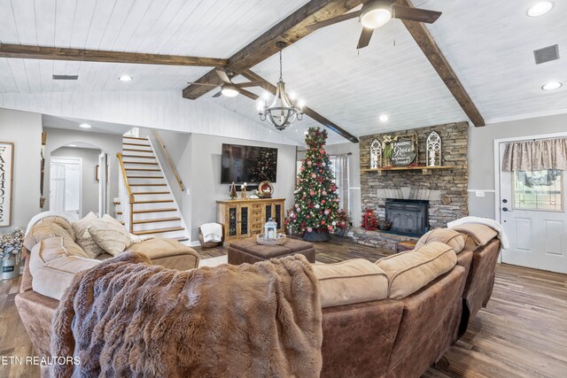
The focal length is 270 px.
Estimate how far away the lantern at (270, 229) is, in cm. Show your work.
Edge pixels: (270, 217), (270, 239)
Actual span ~ 30.3 cm
Apparent span = 239 - 217 = 22 px
Depth = focal length * actual span / apparent span = 270 * 30.3 / 22 = 371.9 cm
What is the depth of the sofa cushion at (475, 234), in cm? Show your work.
Edge pixels: (452, 229), (494, 231)
Actual span ~ 35.0 cm
Apparent span = sqrt((494 - 452)**2 + (231 - 229)**2) = 42 px
Depth = focal length * actual span / apparent span = 270 * 35.0 / 42 = 225.0 cm
